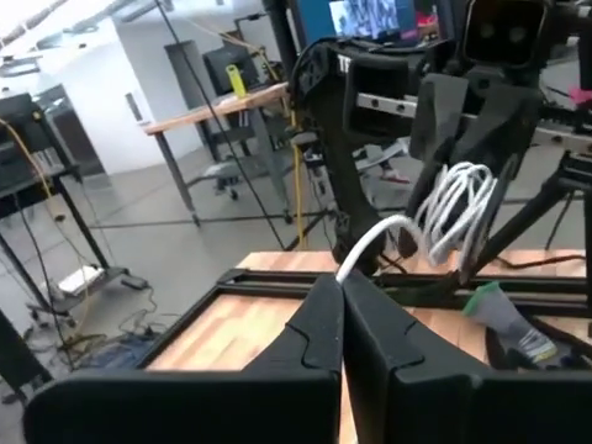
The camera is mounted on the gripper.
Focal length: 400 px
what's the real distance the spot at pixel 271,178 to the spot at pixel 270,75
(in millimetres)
~945 mm
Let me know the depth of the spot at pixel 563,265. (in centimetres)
~64 cm
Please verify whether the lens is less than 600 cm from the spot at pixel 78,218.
yes
